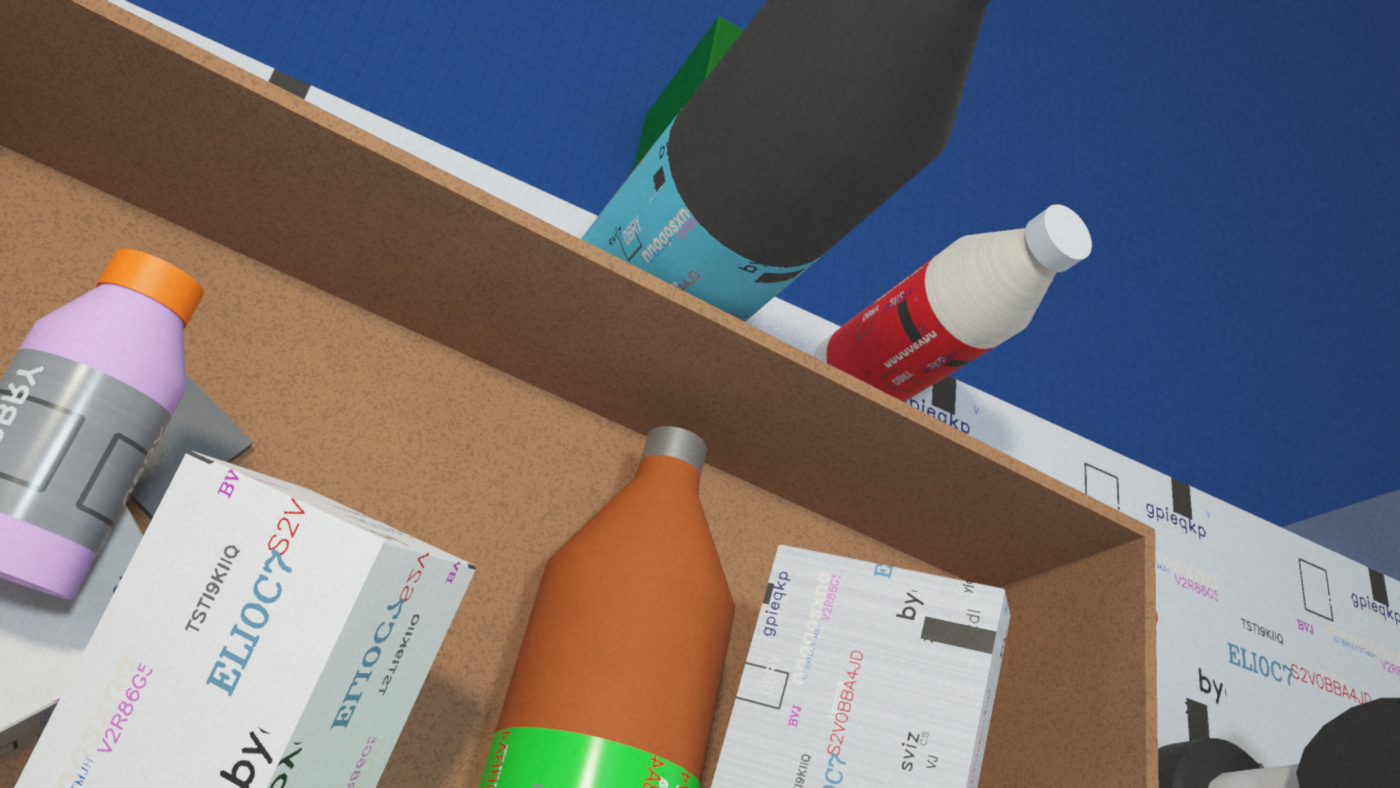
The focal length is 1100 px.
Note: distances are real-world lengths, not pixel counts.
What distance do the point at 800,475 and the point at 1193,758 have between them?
29.2 cm

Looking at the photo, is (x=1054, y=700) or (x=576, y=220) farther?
(x=576, y=220)

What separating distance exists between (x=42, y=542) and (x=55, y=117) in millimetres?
221

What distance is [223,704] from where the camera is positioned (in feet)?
1.049

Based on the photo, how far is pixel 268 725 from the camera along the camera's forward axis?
0.315 m

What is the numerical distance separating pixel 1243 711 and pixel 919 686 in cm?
41.8

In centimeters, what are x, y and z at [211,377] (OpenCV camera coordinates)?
(-21.6, -0.7, 48.8)

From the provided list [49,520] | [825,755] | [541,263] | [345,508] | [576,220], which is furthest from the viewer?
[576,220]

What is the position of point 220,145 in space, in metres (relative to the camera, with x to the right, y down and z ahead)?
(-0.196, -0.102, 0.452)

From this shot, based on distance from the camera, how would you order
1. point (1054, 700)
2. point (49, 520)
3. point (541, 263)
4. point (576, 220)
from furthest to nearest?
point (576, 220) → point (1054, 700) → point (541, 263) → point (49, 520)

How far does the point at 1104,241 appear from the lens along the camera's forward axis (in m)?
2.473

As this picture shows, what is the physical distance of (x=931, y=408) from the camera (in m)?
0.699

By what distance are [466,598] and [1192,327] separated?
236.1 cm

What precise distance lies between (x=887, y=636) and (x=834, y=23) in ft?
0.767

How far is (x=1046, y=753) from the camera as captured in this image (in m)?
0.563

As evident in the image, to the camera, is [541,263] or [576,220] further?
[576,220]

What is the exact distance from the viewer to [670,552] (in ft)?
1.530

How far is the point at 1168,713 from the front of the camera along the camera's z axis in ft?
2.279

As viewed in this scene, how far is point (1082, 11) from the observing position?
282.0cm

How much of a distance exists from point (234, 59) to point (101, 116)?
4.73 inches

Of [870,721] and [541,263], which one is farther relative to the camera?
[541,263]

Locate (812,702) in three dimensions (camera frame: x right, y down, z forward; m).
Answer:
(0.045, 0.122, 0.437)

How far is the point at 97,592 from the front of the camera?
0.368m
